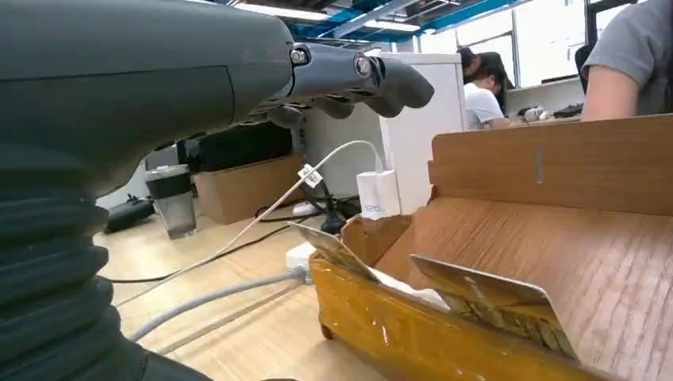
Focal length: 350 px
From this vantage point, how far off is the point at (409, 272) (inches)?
about 11.1 inches
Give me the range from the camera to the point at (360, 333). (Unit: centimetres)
about 23.7 centimetres
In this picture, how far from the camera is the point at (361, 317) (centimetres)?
about 22.9 centimetres
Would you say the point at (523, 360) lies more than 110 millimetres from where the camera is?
yes
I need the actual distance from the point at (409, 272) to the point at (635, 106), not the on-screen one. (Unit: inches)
about 28.1 inches
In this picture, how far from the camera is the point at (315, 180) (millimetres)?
about 479 millimetres
